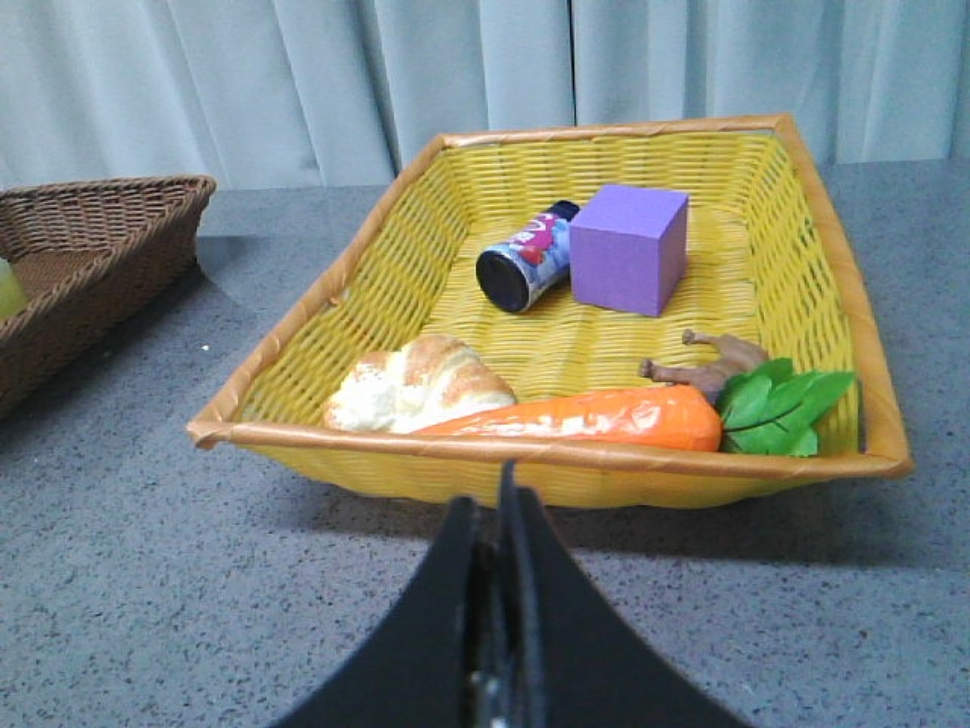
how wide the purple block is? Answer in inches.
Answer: 3.1 inches
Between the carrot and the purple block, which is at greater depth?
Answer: The purple block
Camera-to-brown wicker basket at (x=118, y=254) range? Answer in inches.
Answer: 20.5 inches
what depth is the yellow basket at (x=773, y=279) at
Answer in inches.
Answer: 18.0 inches
